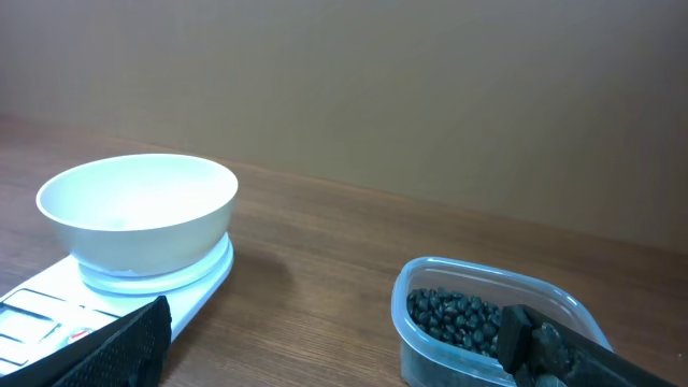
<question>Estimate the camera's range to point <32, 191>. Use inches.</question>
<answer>It's about 19.4 in away.</answer>
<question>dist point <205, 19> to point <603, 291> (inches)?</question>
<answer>Best guess: 28.5 in.</answer>
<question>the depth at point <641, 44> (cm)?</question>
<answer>Maybe 46.7 cm.</answer>
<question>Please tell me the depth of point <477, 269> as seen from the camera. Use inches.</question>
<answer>12.9 in, roughly.</answer>
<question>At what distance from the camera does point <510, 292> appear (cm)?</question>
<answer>About 32.2 cm from the camera.</answer>
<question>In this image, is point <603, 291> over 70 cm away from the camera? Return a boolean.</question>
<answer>False</answer>
